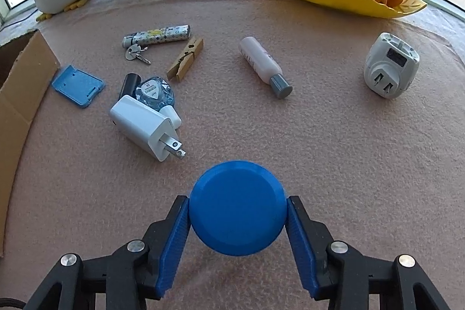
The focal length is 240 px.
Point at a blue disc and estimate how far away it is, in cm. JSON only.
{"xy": [236, 203], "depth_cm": 11.1}
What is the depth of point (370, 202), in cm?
15.5
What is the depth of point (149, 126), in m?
0.149
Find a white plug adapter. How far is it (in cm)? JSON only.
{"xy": [147, 127], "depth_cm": 14.9}
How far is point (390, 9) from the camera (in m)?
0.232
